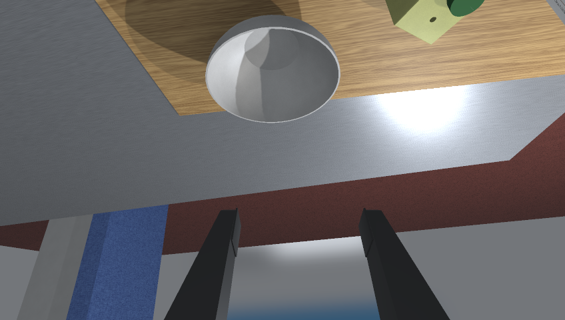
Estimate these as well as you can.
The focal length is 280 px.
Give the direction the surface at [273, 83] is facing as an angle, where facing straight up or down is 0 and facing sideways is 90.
39°
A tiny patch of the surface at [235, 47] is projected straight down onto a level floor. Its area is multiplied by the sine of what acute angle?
54°
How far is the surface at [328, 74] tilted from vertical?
27°
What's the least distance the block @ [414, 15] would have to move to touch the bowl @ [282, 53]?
0.048 metres
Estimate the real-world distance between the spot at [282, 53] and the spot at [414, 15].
0.118 metres
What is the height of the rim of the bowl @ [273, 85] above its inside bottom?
0.044 metres
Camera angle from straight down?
63°
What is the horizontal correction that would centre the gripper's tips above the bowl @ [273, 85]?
0.061 metres
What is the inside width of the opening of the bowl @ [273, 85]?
0.115 metres
